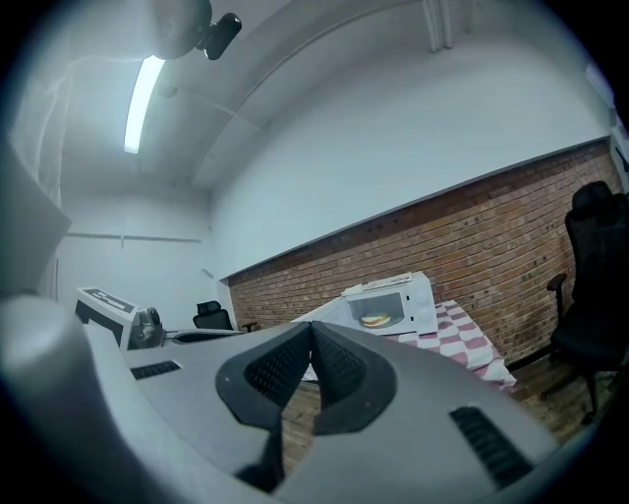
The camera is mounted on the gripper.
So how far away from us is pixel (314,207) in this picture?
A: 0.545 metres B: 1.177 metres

B: 1.177 metres

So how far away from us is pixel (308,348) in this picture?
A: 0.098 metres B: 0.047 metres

A: 0.098 metres

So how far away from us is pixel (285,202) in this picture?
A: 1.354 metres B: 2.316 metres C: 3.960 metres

A: 1.354 metres

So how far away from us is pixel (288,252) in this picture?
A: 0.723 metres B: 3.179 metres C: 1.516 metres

C: 1.516 metres

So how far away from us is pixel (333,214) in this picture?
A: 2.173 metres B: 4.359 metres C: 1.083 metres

C: 1.083 metres

